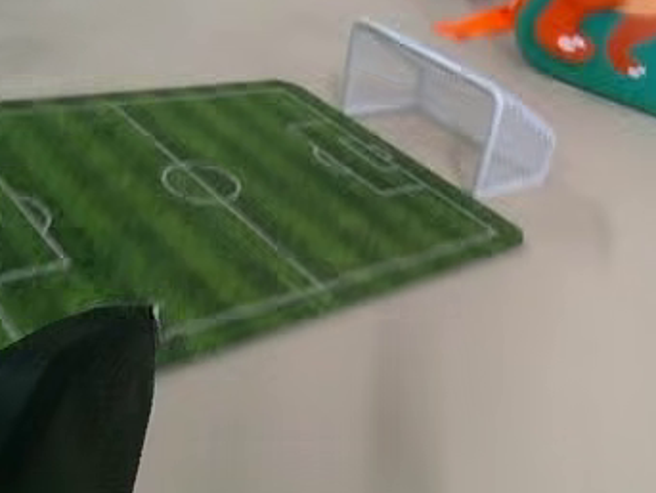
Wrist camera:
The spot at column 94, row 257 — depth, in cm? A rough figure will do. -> 27
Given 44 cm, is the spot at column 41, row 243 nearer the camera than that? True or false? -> True.
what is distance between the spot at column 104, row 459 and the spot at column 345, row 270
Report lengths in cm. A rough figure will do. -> 21
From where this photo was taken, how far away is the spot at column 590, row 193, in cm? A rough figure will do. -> 40
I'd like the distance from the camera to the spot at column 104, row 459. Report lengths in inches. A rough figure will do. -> 3
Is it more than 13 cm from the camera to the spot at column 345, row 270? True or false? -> True.
